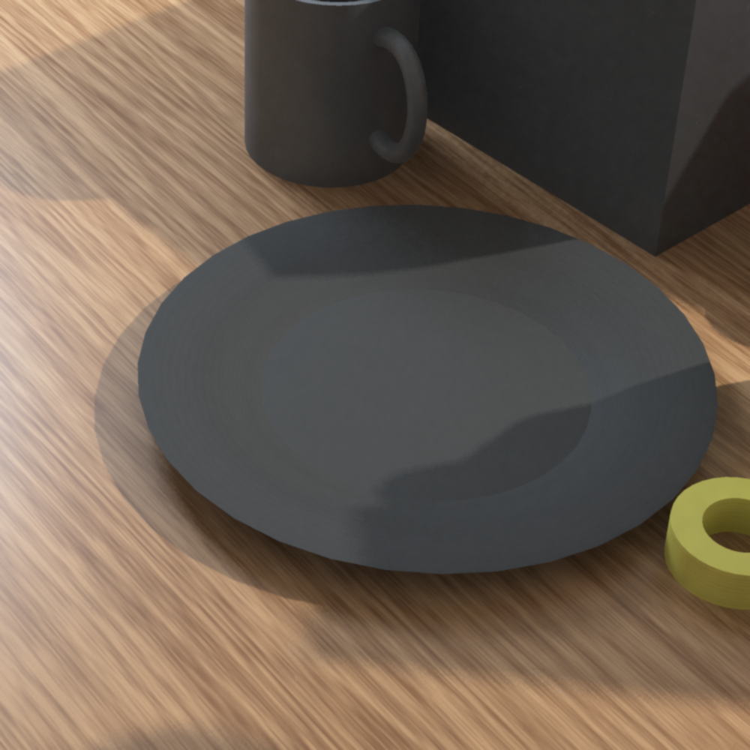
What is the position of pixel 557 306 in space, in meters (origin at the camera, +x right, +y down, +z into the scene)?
(0.085, -0.032, 0.932)

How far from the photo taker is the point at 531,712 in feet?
2.459

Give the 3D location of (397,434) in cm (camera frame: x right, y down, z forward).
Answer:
(1.0, 2.6, 86.3)

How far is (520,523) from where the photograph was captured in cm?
81.2

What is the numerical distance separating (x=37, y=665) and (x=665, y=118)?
39.2cm

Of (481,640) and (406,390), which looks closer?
(481,640)

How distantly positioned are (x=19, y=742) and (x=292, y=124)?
0.382 metres

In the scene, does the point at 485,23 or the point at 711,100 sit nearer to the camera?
the point at 711,100

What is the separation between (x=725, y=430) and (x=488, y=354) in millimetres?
112

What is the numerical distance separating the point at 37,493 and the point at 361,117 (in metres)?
0.273

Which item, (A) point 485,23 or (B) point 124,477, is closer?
(B) point 124,477

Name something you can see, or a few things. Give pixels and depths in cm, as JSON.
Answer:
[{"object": "mug", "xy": [333, 88], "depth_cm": 97.8}]

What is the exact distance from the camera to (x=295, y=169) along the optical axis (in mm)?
1011

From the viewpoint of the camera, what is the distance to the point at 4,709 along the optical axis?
29.14 inches

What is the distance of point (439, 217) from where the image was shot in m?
0.973

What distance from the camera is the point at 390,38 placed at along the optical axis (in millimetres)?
956

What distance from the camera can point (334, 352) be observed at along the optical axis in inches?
35.63

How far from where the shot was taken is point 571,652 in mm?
774
